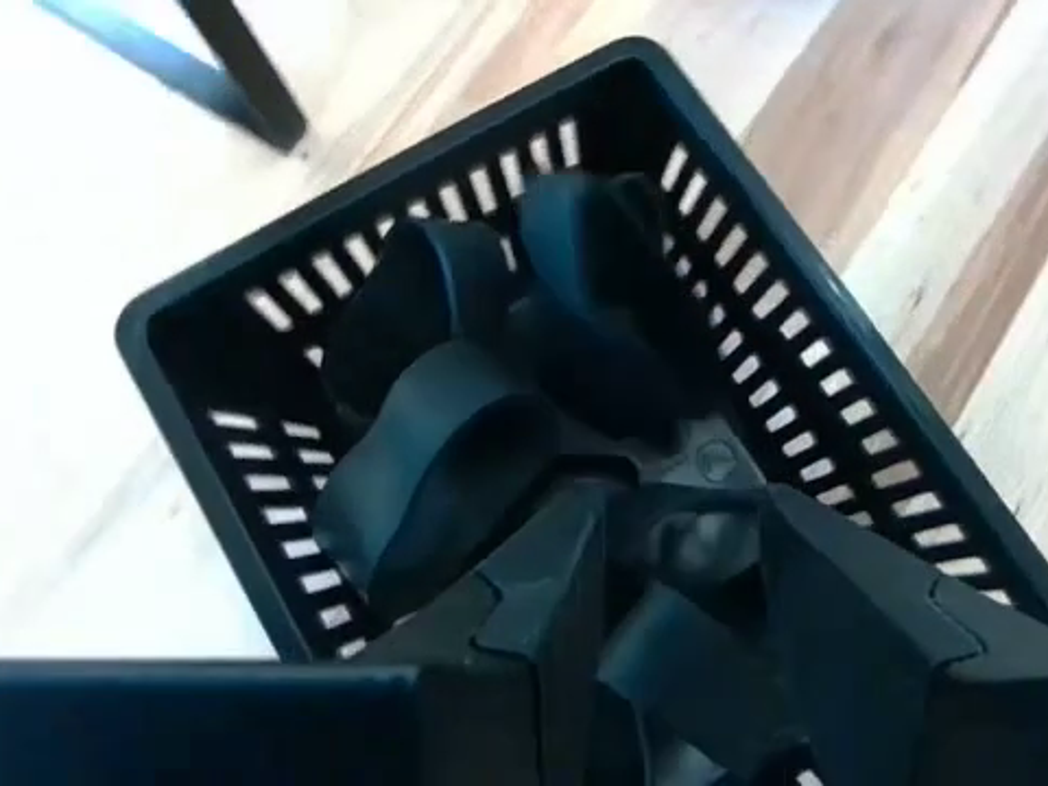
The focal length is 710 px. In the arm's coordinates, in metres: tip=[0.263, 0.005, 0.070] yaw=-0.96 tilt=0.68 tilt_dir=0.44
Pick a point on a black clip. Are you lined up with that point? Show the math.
Black clip: pixel (677, 640)
Spot straight below the gripper: (646, 544)
Gap right in the picture ~ 0.002 m
Gap up in the picture ~ -0.018 m
Picture right, in the arm's axes = (cos(yaw), sin(yaw)) = (cos(-0.96), sin(-0.96)) = (0.574, -0.819)
Picture up, in the arm's axes = (-sin(yaw), cos(yaw)) = (0.819, 0.574)
Move = gap right * picture right + gap up * picture up = 0.002 * (0.574, -0.819) + (-0.018) * (0.819, 0.574) = (-0.014, -0.012) m
New position = tip + move = (0.263, 0.005) + (-0.014, -0.012) = (0.249, -0.007) m
Length of the move = sqrt((-0.014)**2 + (-0.012)**2) = 0.018 m
Lined up (within 0.02 m)? 0.018 < 0.02, so yes
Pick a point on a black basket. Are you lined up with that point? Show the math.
Black basket: pixel (239, 348)
Spot straight below the gripper: (646, 544)
Gap right in the picture ~ -0.079 m
Gap up in the picture ~ 0.036 m
Picture right, in the arm's axes = (cos(yaw), sin(yaw)) = (cos(-0.96), sin(-0.96)) = (0.574, -0.819)
Picture up, in the arm's axes = (-sin(yaw), cos(yaw)) = (0.819, 0.574)
Move = gap right * picture right + gap up * picture up = -0.079 * (0.574, -0.819) + 0.036 * (0.819, 0.574) = (-0.016, 0.085) m
New position = tip + move = (0.263, 0.005) + (-0.016, 0.085) = (0.247, 0.090) m
Length of the move = sqrt((-0.016)**2 + 0.085**2) = 0.086 m
Lined up (within 0.02 m)? 0.086 >= 0.02, so no
